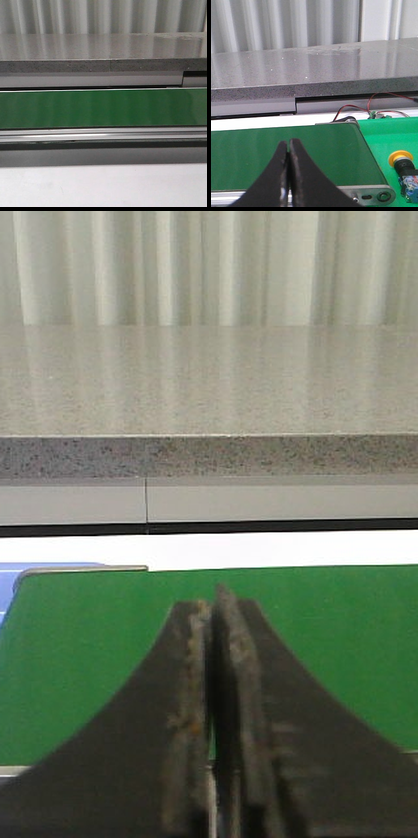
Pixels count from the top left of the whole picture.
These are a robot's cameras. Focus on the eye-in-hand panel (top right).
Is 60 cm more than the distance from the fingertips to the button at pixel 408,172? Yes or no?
Yes
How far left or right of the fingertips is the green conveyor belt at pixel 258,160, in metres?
0.046 m to the left
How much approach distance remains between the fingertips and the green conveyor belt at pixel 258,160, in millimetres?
About 167 mm
